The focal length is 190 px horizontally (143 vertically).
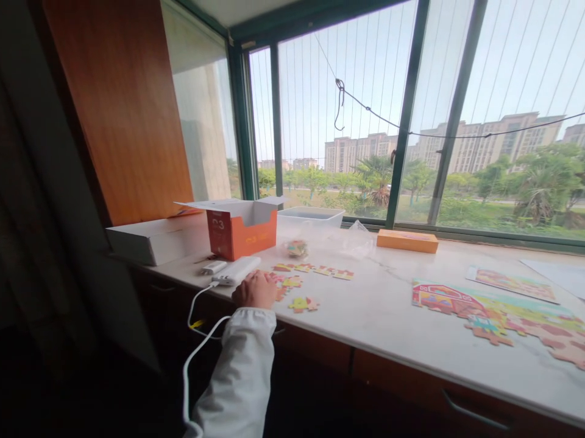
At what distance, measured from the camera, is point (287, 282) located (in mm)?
534

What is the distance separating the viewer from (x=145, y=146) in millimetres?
798

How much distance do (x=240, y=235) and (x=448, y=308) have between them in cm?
61.6

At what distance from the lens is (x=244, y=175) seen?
4.337 feet

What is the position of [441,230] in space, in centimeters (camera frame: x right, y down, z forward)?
(73.4, 8.0, 85.1)

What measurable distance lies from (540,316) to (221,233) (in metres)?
0.847

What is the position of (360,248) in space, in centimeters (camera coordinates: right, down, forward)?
(27.3, 15.7, 73.6)

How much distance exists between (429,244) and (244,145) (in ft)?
4.070

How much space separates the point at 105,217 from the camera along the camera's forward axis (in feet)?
2.714

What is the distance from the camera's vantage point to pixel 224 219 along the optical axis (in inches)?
25.05

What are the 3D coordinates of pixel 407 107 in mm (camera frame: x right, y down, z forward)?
(483, -625, 728)

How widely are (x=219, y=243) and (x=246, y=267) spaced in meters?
0.177

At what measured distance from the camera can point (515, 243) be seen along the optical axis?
0.715 meters

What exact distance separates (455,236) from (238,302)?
38.27 inches

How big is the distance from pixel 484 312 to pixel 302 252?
1.665 feet

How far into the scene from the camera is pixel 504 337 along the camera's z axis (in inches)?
11.68

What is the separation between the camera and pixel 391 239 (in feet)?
2.399

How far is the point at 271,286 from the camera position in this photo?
441mm
